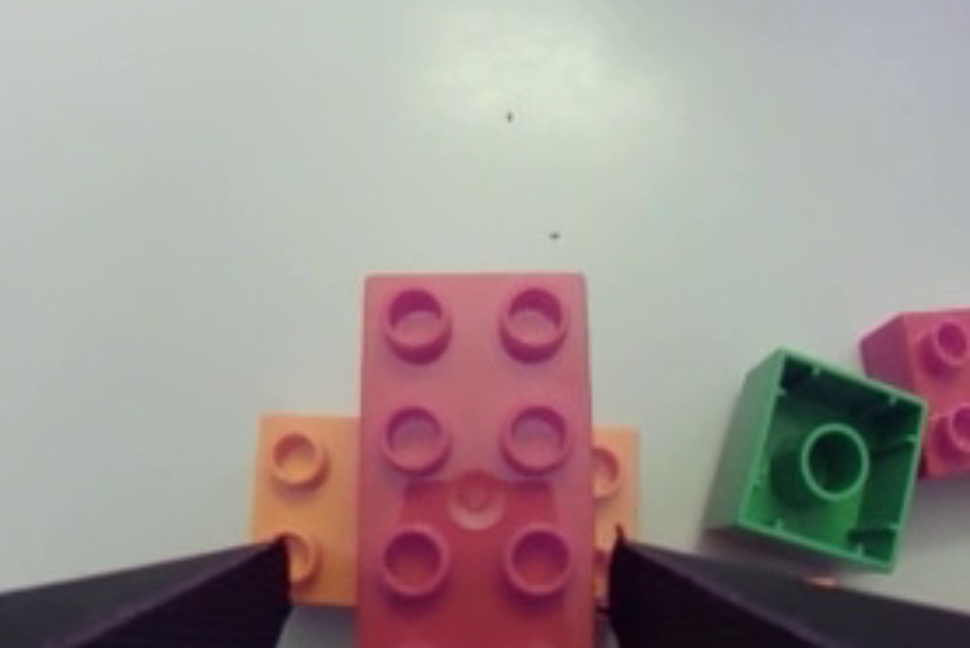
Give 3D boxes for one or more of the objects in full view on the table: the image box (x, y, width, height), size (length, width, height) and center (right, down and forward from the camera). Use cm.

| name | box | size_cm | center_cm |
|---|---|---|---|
| green toy brick | [704, 350, 224, 221] | [3.7, 3.1, 2.3] | [5.9, 2.5, 13.3] |

